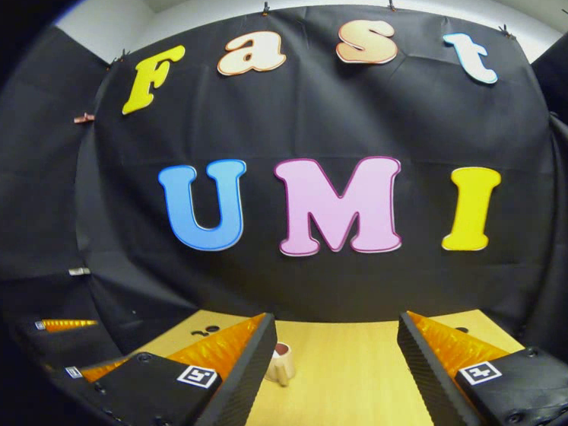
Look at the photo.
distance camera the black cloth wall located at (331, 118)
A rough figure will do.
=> 63 cm, roughly.
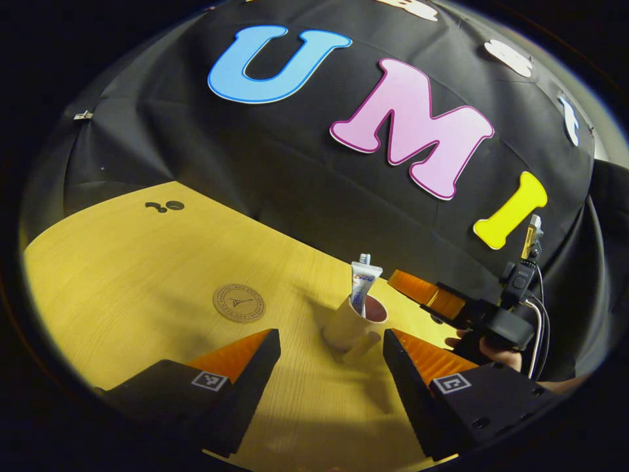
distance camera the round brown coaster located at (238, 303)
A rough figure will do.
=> 33 cm, roughly.
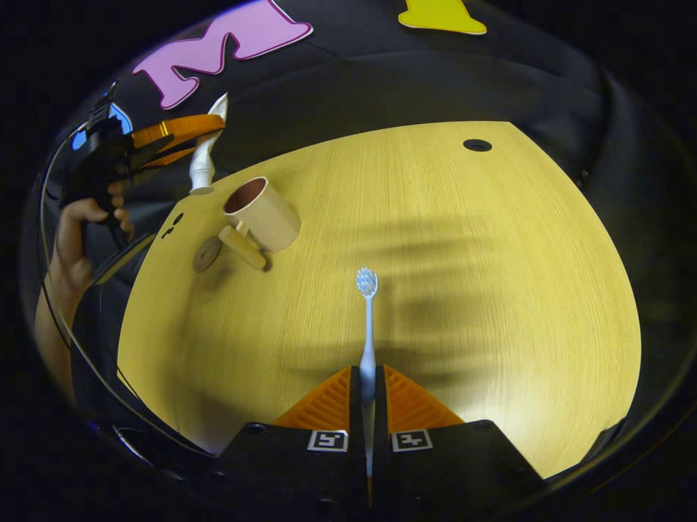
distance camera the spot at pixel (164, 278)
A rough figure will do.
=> 46 cm, roughly.
